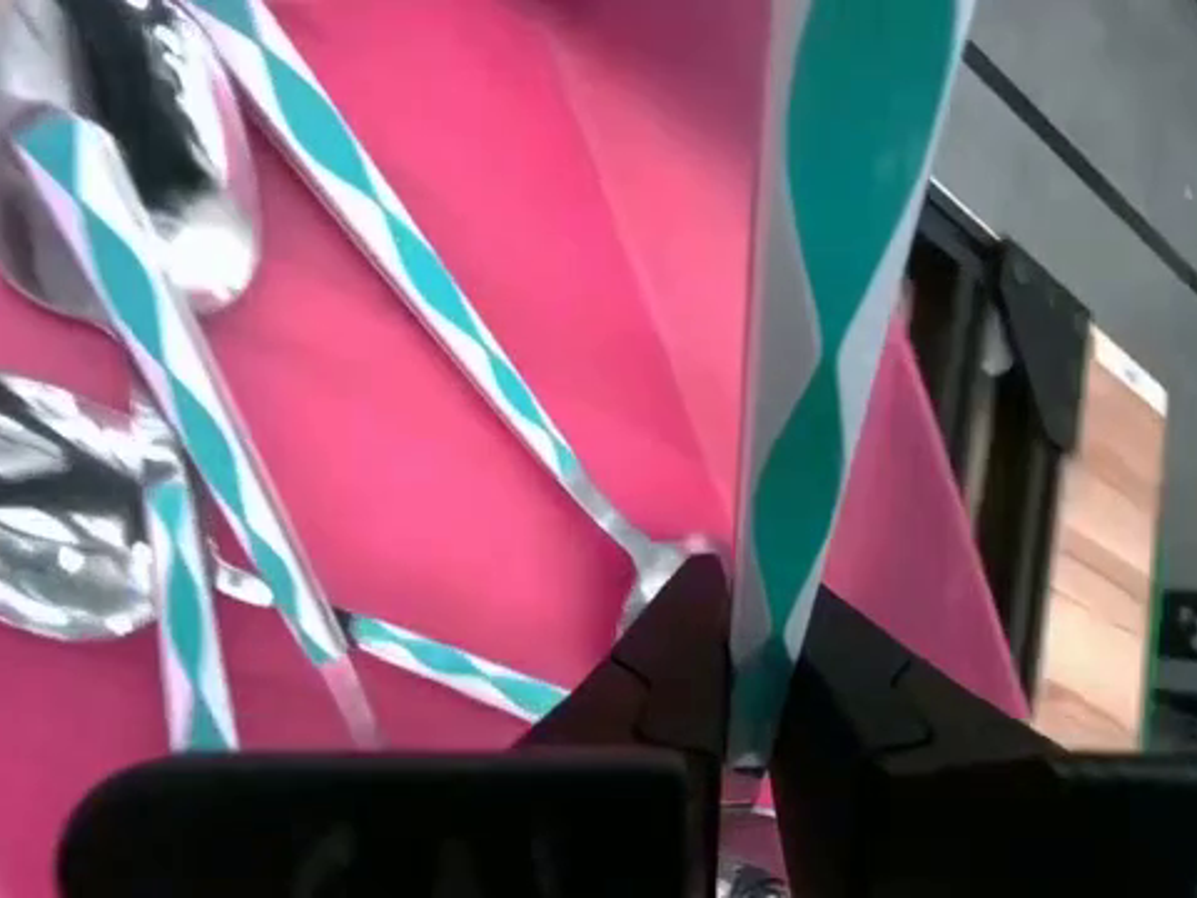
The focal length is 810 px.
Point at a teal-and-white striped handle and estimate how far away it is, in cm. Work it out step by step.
Location: (71, 158)
Opposite edges: (43, 110), (351, 658)
Apparent size = sqrt((351 - 43)**2 + (658 - 110)**2) = 629 px
True size ~ 10.8 cm
Distance = focal length * true size / apparent size = 810 * 10.8 / 629 = 13.9 cm
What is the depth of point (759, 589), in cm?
7.2
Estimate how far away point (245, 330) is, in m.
0.156
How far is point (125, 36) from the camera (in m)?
0.137
